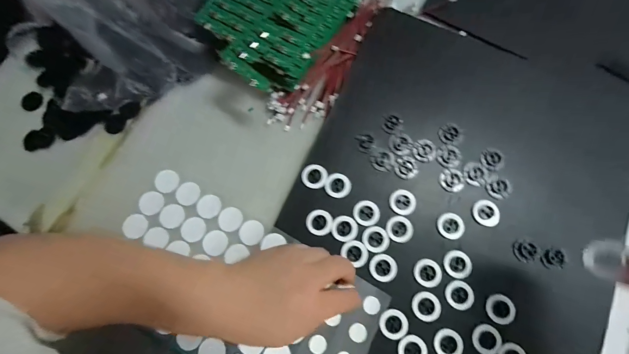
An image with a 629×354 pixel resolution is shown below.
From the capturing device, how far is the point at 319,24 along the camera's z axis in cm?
33.4

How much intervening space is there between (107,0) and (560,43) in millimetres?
588

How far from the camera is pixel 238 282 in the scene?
28.6cm

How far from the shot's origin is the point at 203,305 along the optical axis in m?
0.283

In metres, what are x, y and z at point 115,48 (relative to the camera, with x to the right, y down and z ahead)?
(-0.223, -0.143, 0.308)

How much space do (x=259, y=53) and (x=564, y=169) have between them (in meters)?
0.443

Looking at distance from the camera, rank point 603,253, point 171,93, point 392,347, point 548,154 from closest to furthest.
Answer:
point 603,253
point 392,347
point 171,93
point 548,154

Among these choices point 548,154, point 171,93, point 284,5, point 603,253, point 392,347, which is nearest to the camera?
point 603,253

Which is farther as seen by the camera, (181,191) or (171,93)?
(171,93)

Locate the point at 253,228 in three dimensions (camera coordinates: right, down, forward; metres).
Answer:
(-0.070, 0.059, 0.316)

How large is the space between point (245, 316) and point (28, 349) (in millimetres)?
160

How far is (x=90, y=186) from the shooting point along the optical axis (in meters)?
0.330

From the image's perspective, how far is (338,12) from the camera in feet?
1.138

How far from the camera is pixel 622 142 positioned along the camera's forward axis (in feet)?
1.139

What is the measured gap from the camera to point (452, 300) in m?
0.293

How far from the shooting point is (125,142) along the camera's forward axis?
35.0cm

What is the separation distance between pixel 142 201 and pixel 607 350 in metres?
0.532

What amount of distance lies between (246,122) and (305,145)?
9.1 centimetres

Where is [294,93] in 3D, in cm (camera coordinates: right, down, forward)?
(-2.6, -10.7, 35.4)

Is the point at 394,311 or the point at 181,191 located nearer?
the point at 394,311

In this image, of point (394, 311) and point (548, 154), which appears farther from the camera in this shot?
point (548, 154)

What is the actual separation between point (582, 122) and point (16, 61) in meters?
0.779

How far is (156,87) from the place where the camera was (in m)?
0.353
